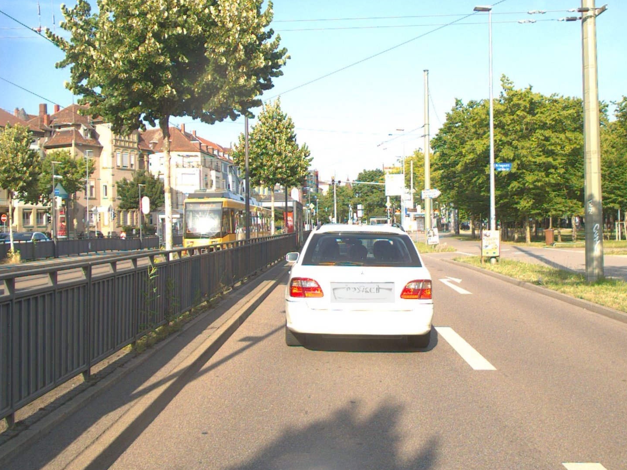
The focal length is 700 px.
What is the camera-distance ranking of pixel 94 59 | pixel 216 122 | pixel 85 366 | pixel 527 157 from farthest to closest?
pixel 527 157 > pixel 216 122 > pixel 94 59 > pixel 85 366

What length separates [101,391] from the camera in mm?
5756

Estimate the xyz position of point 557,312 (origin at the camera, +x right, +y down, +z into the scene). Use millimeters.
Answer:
(4238, 1281, 12093)

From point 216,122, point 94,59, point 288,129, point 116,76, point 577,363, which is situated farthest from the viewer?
point 288,129

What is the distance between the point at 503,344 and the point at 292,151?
2151cm

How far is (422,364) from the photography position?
752 centimetres

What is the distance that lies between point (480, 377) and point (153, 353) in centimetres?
338

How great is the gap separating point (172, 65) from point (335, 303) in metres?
5.98

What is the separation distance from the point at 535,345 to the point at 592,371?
60.4 inches

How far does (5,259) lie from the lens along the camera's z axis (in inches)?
1174

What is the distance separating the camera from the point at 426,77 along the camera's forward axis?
47.1 metres

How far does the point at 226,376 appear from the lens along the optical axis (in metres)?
7.12

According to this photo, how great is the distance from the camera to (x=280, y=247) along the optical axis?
26626 mm

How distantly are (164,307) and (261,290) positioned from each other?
6.09 metres

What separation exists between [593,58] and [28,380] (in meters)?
15.1

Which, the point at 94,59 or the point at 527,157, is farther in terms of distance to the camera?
the point at 527,157

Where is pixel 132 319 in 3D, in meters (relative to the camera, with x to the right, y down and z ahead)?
(-1.86, 0.82, 7.30)

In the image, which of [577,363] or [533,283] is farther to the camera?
[533,283]

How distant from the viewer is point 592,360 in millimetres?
7757

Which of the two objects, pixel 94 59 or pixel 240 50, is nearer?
pixel 240 50

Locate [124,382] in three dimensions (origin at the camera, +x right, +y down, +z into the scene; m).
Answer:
(-1.66, 1.24, 6.28)

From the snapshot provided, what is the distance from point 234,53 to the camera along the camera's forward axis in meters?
11.1

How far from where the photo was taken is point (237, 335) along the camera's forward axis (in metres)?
9.66
